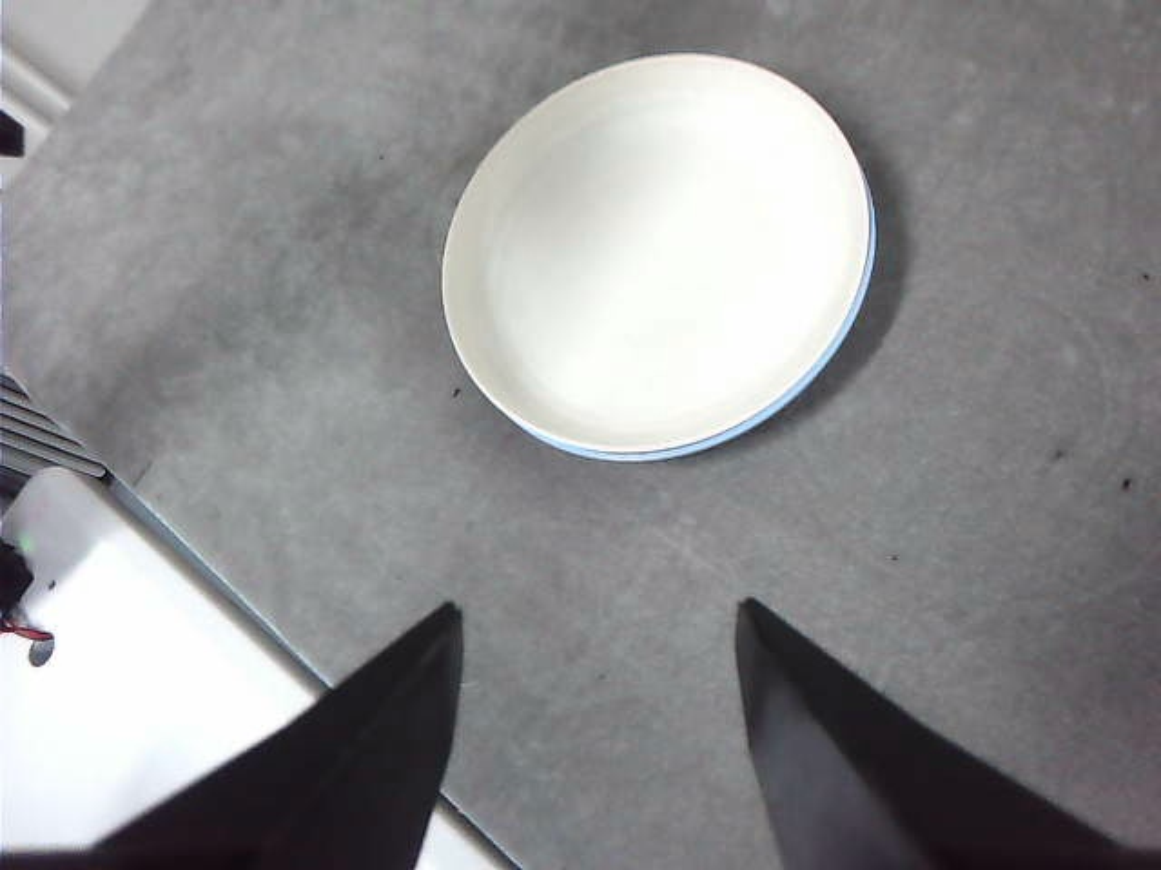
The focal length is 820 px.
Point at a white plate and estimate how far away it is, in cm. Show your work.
Location: (657, 245)
Edge pixels: (504, 412), (814, 102)
Size in pixels = sqrt((814 - 504)**2 + (412 - 102)**2) = 438 px
Physical size ~ 19.9 cm
Distance = focal length * physical size / size in pixels = 820 * 19.9 / 438 = 37.3 cm
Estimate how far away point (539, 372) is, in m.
0.402
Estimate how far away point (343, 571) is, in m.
0.415
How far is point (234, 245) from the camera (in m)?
0.533
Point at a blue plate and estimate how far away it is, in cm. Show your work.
Location: (853, 309)
Edge pixels: (481, 390), (837, 124)
Size in pixels = sqrt((837 - 481)**2 + (390 - 124)**2) = 444 px
Physical size ~ 20.1 cm
Distance = focal length * physical size / size in pixels = 820 * 20.1 / 444 = 37.1 cm
